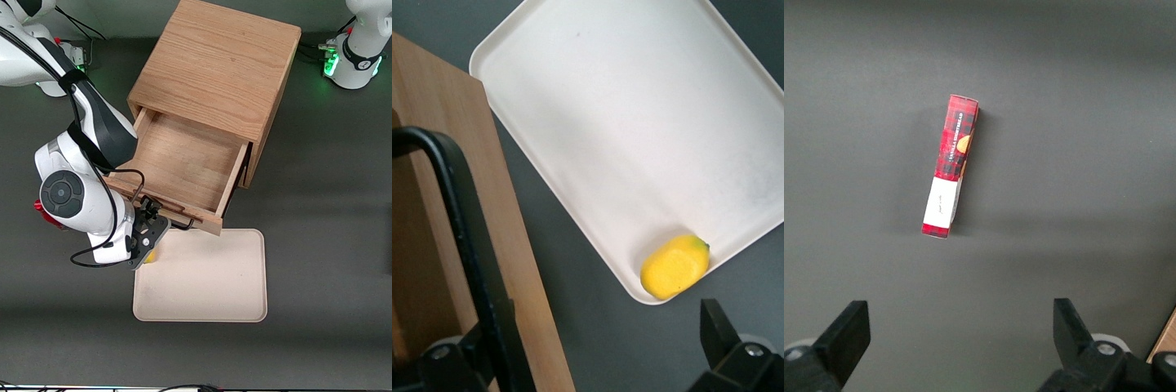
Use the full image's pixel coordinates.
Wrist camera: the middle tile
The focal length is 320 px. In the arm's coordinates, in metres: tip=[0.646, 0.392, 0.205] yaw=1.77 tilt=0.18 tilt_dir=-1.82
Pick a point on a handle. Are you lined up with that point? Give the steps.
Handle: at (465, 221)
Going straight down, the gripper lands at: (647, 232)
Gap right in the image ≈ -0.034 m
Gap up in the image ≈ 0.049 m
Image right, in the arm's axes = (cos(yaw), sin(yaw)) = (cos(1.77), sin(1.77)) = (-0.198, 0.980)
Image up, in the arm's axes = (-sin(yaw), cos(yaw)) = (-0.980, -0.198)
Move = gap right × image right + gap up × image up = -0.034 × (-0.198, 0.980) + 0.049 × (-0.980, -0.198) = (-0.041, -0.043) m
Target = tip + move = (0.646, 0.392) + (-0.041, -0.043) = (0.605, 0.349) m
Length of the move = √((-0.041)² + (-0.043)²) = 0.059 m
Lined up (within 0.02 m)? 0.059 ≥ 0.02, so no
